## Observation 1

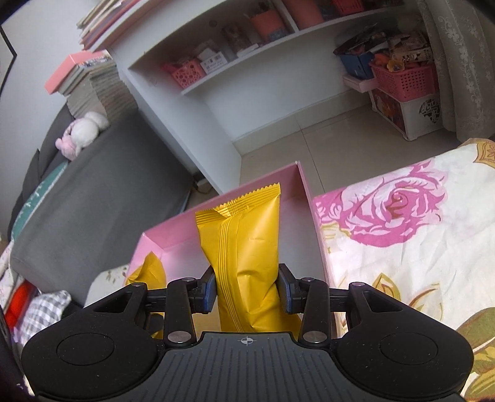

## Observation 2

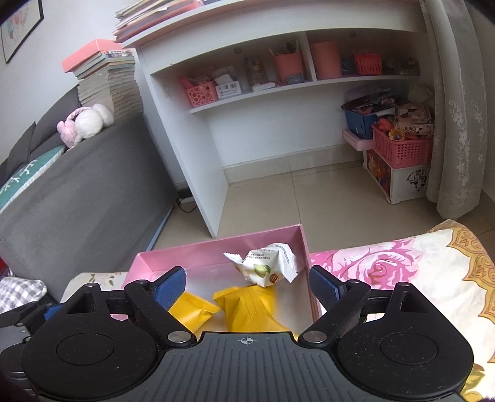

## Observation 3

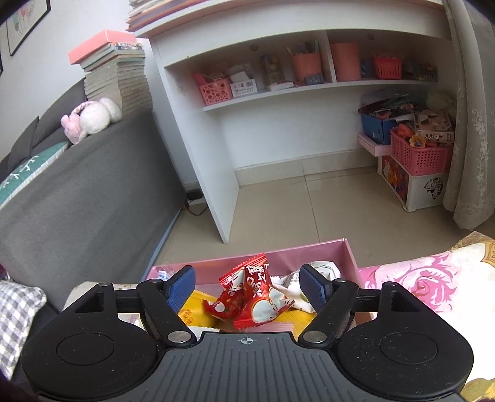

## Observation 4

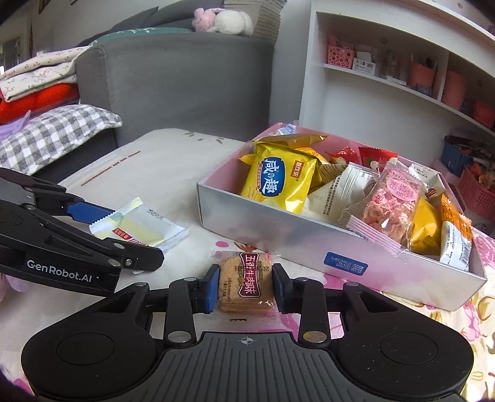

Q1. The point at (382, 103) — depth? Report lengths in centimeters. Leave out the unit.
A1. 83.5

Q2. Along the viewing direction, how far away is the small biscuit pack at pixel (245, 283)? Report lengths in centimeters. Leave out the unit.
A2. 12.3

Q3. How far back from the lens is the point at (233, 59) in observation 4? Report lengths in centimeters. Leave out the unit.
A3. 63.6

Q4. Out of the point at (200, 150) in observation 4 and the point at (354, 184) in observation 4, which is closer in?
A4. point at (354, 184) in observation 4

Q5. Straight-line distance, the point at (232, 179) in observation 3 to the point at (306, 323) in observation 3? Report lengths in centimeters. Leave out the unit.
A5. 88.9

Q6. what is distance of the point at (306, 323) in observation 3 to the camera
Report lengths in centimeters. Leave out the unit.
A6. 18.1

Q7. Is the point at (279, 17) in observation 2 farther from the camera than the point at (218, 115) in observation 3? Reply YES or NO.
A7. NO

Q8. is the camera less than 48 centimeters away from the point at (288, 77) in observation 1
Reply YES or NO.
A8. NO

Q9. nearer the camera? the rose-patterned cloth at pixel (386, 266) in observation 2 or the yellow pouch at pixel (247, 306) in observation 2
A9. yellow pouch

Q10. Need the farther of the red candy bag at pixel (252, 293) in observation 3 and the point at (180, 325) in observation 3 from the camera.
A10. red candy bag at pixel (252, 293) in observation 3

